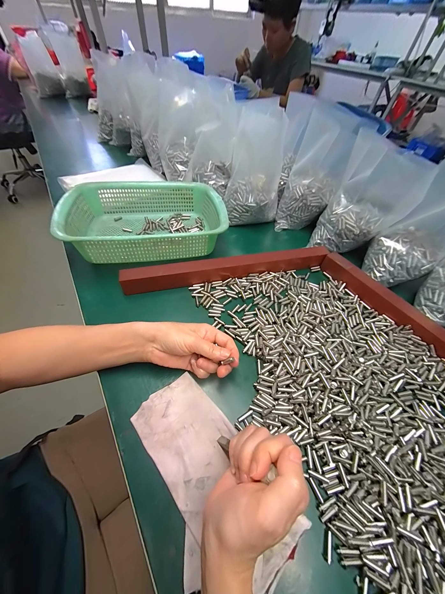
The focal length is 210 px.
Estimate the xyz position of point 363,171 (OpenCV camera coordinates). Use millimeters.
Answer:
(261, -231, 385)

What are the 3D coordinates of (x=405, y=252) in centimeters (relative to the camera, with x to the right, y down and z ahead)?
(32.3, -7.9, 36.7)

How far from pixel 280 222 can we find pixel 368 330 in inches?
12.43

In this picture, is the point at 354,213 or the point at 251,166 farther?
the point at 251,166

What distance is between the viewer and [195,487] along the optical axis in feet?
0.700

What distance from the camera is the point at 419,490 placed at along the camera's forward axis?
21.3 cm

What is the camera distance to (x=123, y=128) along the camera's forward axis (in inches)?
28.16

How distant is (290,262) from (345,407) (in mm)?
262

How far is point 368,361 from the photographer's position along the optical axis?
0.310 metres

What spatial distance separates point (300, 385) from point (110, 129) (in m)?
1.039

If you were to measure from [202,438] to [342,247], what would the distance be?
1.461 ft

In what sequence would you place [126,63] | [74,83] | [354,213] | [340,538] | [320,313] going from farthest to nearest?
[74,83], [126,63], [354,213], [320,313], [340,538]

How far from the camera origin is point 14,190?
1907 mm

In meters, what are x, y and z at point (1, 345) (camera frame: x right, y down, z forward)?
(-0.268, 0.058, 0.253)

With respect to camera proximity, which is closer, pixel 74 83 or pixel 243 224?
pixel 243 224

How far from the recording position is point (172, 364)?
0.271m

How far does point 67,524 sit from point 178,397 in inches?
9.52

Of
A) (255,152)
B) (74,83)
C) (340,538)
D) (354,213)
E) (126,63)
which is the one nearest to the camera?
(340,538)

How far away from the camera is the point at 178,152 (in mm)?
575

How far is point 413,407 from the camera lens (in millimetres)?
276

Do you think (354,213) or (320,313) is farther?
(354,213)

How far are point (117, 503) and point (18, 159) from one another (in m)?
2.537

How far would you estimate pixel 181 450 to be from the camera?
0.761 feet
